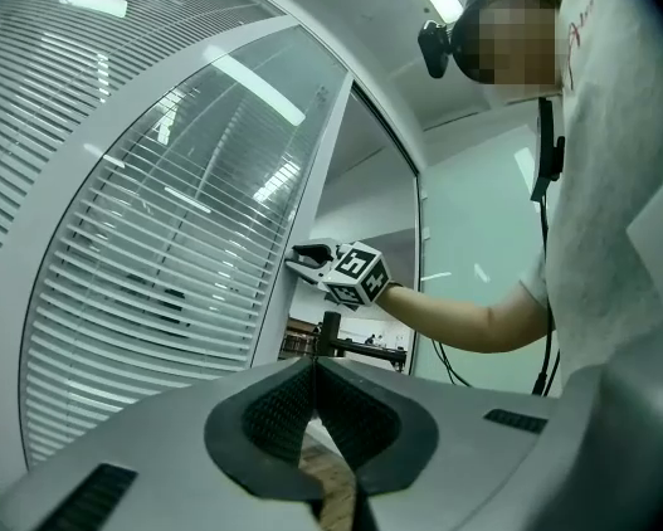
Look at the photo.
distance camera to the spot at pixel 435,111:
77.7 inches
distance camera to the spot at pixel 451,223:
43.1 inches
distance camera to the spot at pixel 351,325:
174.1 inches
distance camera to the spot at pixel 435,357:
35.7 inches
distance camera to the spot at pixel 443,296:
39.3 inches
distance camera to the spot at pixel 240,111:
14.3 inches
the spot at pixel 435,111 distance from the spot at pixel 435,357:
112.6 inches
